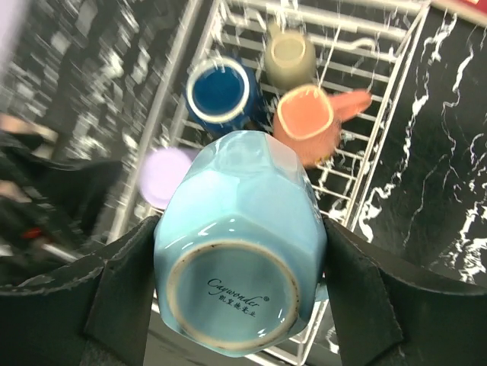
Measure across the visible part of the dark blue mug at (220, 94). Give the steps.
Real size: about 8.1 cm
Edges: (186, 102), (259, 87)
Apparent size = sqrt((259 - 186)^2 + (102 - 87)^2) = 75 px
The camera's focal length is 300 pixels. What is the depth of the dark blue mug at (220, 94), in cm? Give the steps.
Distance = focal length * real size / apparent size = 300 * 8.1 / 75 = 32.4 cm
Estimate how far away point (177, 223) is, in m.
0.10
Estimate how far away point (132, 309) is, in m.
0.10
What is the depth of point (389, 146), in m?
0.41
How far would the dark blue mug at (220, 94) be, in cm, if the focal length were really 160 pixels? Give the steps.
Distance = focal length * real size / apparent size = 160 * 8.1 / 75 = 17.3 cm
